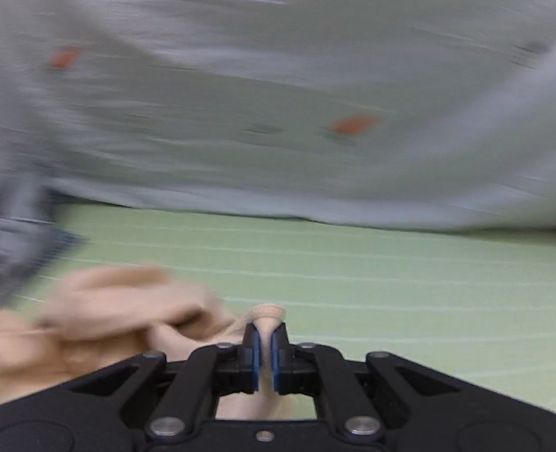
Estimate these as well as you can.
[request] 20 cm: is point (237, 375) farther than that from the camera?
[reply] No.
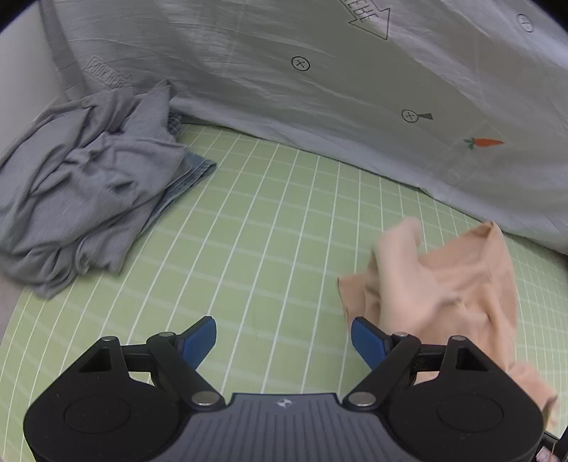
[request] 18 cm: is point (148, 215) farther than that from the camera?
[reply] Yes.
